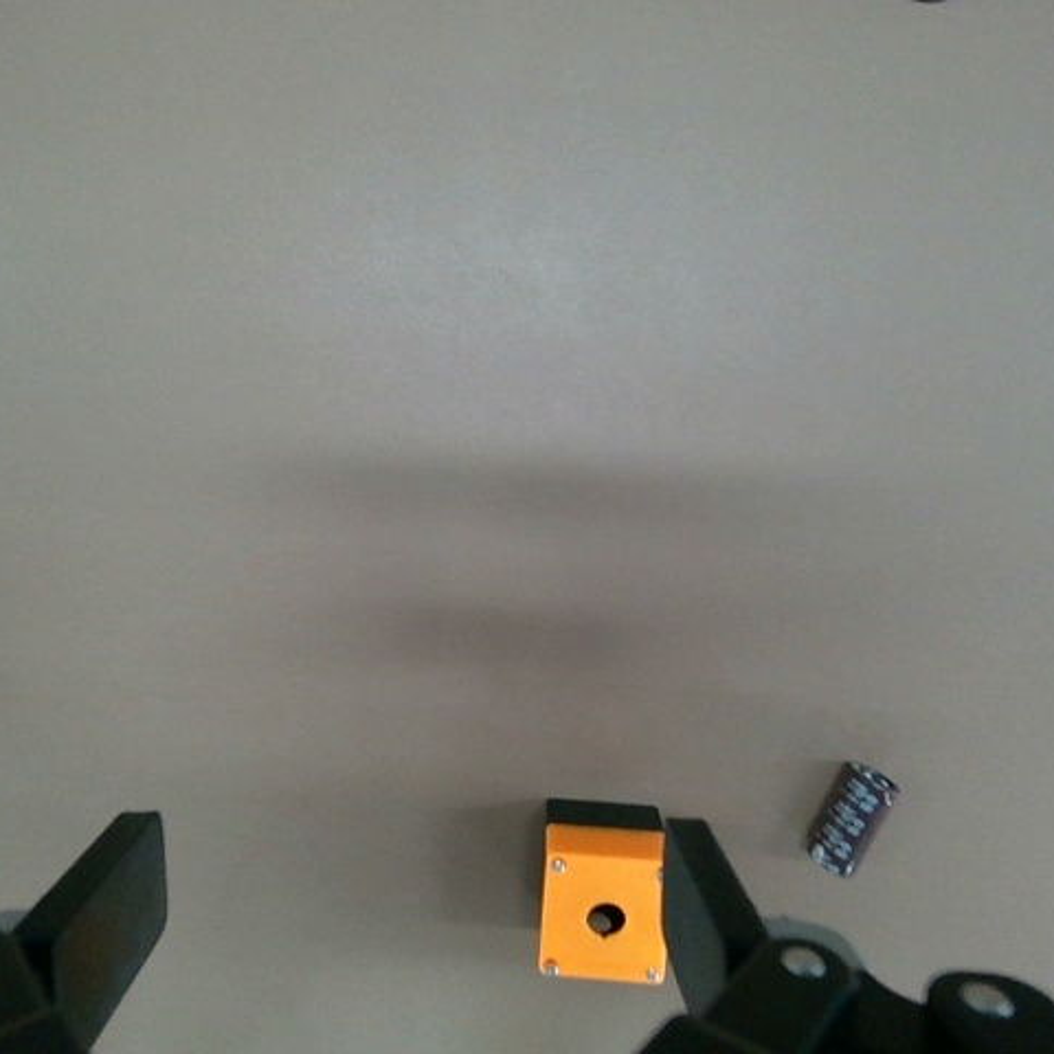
| the small black cylinder @ (850, 815) tip-to-tip length (inches) | 2.6 |
| real distance the cube @ (602, 925) to the small black cylinder @ (850, 815) (inches) | 6.3 |
